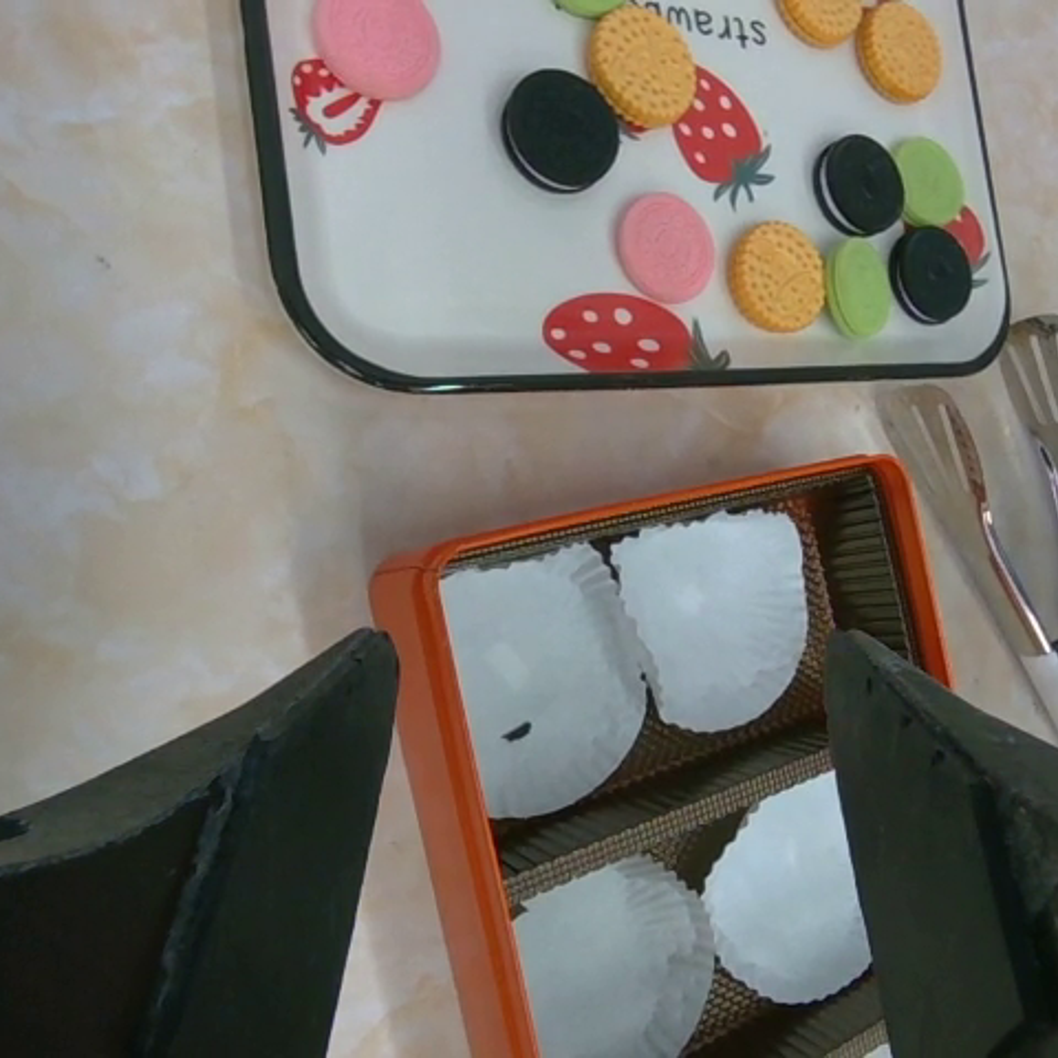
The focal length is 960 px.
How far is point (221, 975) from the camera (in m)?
0.08
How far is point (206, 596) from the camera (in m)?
0.30
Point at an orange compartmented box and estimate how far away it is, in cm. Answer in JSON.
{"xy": [664, 810], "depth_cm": 32.5}
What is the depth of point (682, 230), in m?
0.39
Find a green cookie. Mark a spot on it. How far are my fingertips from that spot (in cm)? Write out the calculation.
Where the fingertips would meet: at (607, 653), depth: about 14.9 cm
Green cookie: at (854, 270), depth: about 42.6 cm
Ahead = object depth - fingertip depth = 42.6 - 14.9 = 27.7 cm
Right of the fingertips: about 11.0 cm
Down from the fingertips: about -13.5 cm
Total distance = sqrt(ahead^2 + right^2 + down^2) = sqrt(27.7^2 + 11.0^2 + (-13.5)^2) = 32.7 cm
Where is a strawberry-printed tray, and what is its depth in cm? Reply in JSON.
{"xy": [444, 270], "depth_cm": 34.3}
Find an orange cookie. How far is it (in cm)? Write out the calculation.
Position in the image: (774, 265)
Edge pixels: (776, 223), (776, 331)
Size in the image = 331 - 223 = 108 px
Actual size: about 4.7 cm
Distance = focal length * actual size / size in the image = 960 * 4.7 / 108 = 41.8 cm
